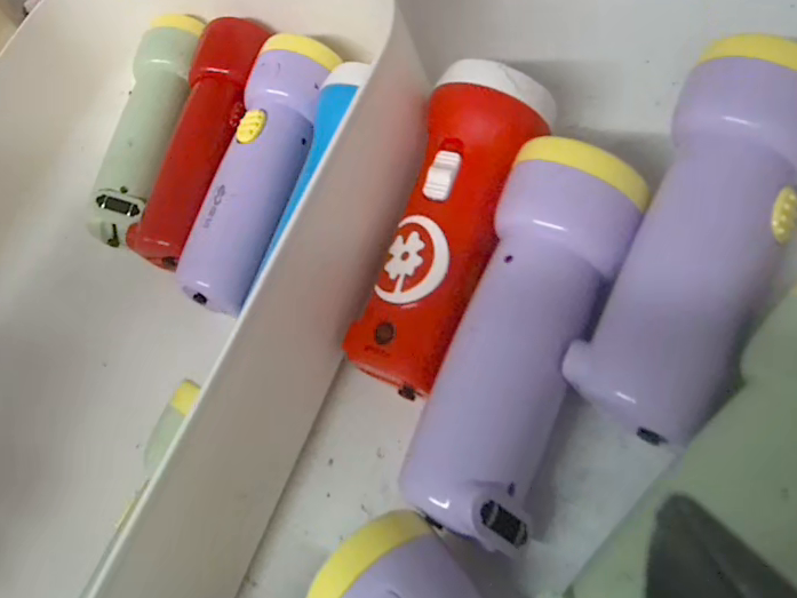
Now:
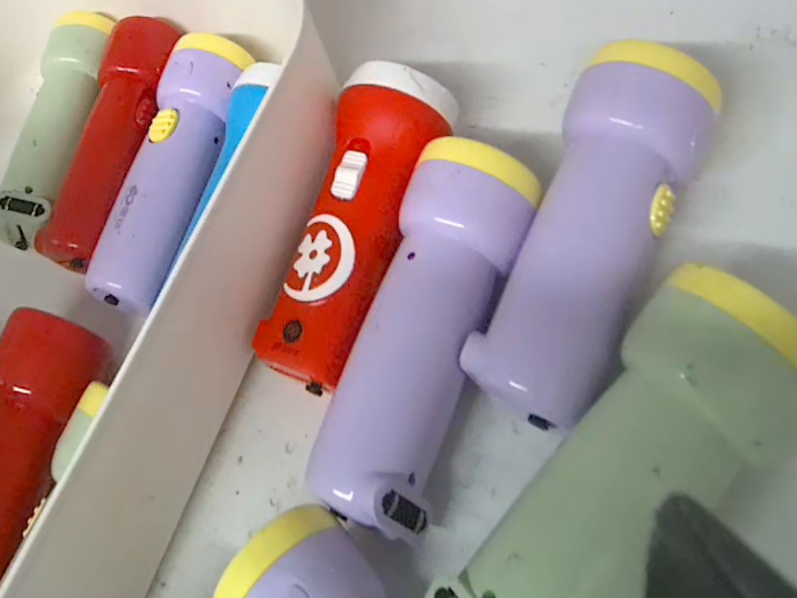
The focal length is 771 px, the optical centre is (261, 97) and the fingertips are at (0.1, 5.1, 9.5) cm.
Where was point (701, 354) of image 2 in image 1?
out of view
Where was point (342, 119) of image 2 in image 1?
[434, 119]
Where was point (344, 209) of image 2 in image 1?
[437, 211]
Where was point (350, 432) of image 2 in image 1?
[445, 439]
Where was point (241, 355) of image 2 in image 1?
[332, 356]
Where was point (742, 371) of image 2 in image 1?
out of view
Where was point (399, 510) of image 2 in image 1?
[498, 521]
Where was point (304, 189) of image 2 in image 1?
[396, 189]
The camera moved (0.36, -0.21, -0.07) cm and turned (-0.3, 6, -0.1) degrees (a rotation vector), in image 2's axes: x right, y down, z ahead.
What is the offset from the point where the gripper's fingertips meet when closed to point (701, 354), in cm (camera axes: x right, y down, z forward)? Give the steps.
Match in image 1: out of view, so can't triangulate
Depth by eye ≈ 20.0 cm
Right of the camera ≈ 11.4 cm
Down from the camera ≈ 6.2 cm
From the fingertips = (right, down, depth) - fingertips = (11.4, 6.2, 20.0) - (0.1, 5.1, 9.5) = (11.3, 1.1, 10.5) cm
Would closing now pinch that exact spot? no
